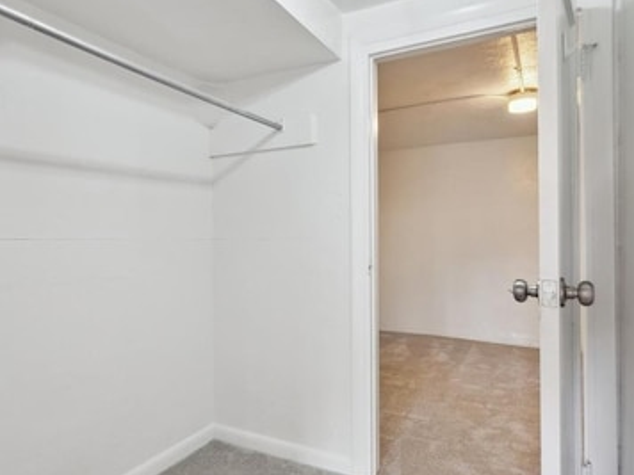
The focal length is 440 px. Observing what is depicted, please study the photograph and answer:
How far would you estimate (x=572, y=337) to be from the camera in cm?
157

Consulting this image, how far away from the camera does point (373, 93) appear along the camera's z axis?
6.94 ft

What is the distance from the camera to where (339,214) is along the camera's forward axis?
214cm

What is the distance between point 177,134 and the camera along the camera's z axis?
7.19 ft

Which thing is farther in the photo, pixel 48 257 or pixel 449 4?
pixel 449 4

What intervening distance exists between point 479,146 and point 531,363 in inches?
85.6

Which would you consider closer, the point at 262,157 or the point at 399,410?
the point at 262,157

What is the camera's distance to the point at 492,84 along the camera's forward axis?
10.5 ft

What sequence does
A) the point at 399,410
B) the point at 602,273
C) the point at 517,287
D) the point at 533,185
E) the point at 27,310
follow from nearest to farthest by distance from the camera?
the point at 517,287 → the point at 27,310 → the point at 602,273 → the point at 399,410 → the point at 533,185

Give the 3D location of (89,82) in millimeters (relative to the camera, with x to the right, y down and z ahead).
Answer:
(-949, -645, 1718)

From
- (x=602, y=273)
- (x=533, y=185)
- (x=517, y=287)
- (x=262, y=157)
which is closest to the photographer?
(x=517, y=287)

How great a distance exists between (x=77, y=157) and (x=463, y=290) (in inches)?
166

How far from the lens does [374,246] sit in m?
2.15

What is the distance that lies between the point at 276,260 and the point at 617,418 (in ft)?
4.90

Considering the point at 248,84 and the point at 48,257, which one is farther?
the point at 248,84

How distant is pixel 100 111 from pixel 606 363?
221cm

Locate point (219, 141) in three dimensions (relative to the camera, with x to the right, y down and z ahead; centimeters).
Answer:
(-55, -53, 238)

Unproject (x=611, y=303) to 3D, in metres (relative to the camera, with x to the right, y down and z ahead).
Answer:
(1.07, 0.24, 1.77)

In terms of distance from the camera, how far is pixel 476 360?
162 inches

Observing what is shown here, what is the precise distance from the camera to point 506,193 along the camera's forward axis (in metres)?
4.71

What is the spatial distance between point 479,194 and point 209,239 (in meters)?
3.35

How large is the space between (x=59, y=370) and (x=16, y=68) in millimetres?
1129

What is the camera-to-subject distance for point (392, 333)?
5.26m
